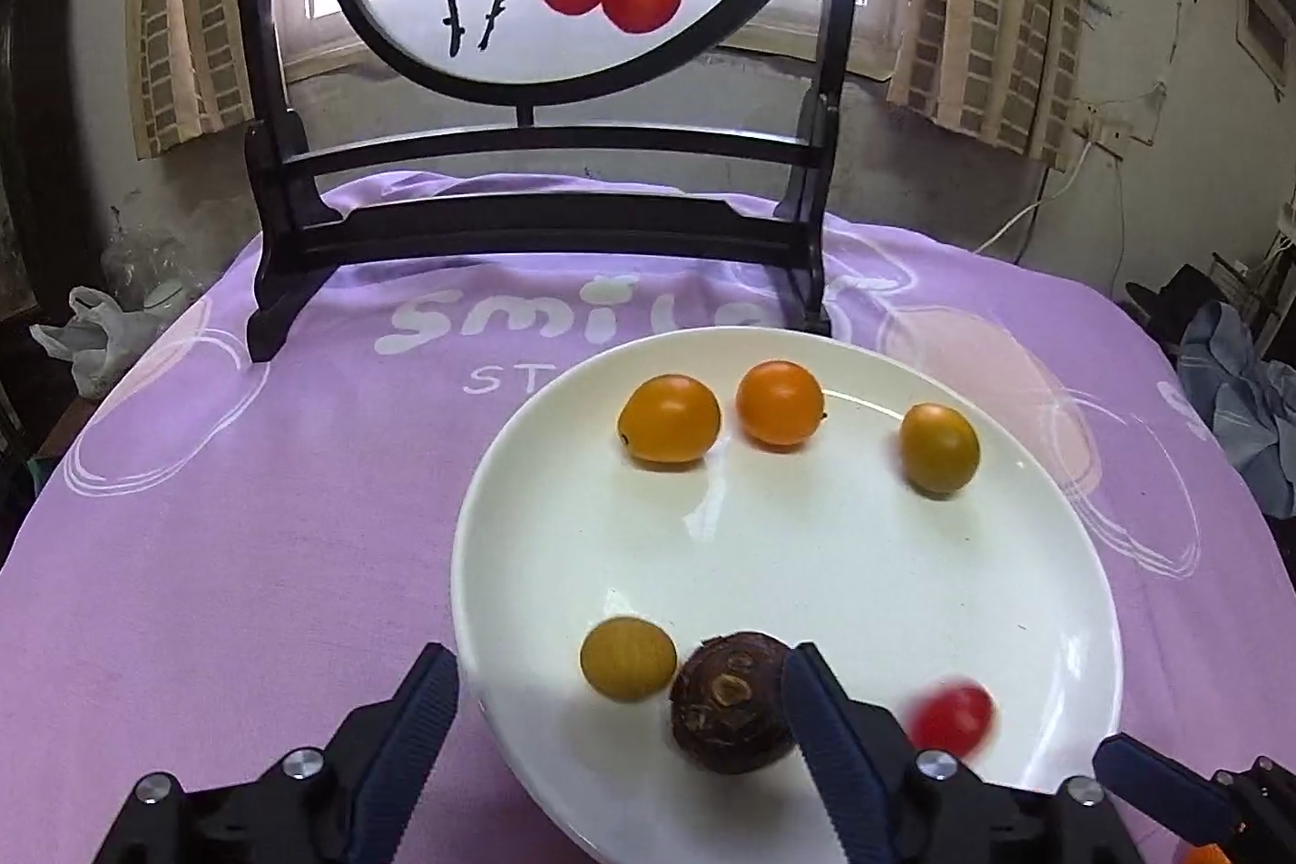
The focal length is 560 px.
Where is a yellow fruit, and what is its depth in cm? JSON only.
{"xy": [628, 660], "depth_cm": 16.3}
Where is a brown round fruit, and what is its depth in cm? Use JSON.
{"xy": [732, 714], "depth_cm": 14.3}
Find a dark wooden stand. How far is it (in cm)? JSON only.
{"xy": [537, 215], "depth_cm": 31.1}
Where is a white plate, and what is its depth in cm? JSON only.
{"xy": [810, 569], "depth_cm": 20.5}
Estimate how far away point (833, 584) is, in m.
0.200
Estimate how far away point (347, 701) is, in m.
0.168
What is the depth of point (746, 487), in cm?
22.9
